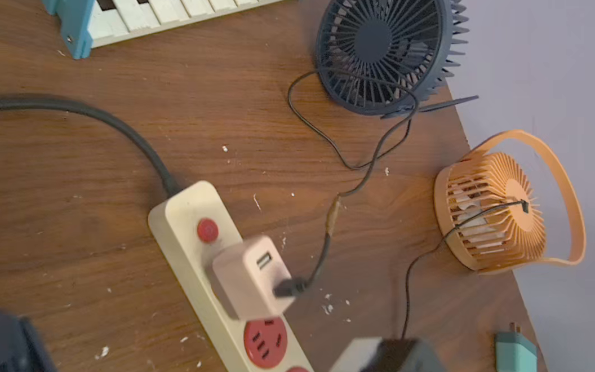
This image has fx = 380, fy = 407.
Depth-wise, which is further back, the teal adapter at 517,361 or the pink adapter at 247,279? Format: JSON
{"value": "teal adapter"}

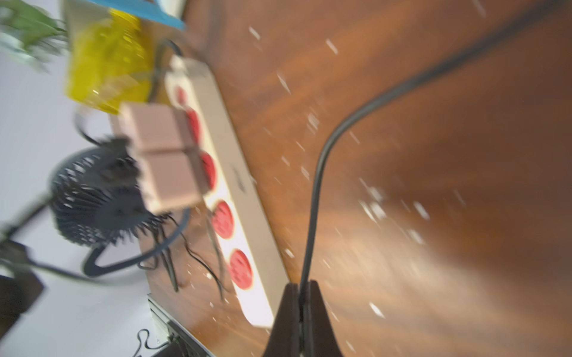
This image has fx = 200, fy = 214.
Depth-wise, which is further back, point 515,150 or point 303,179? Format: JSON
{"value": "point 303,179"}

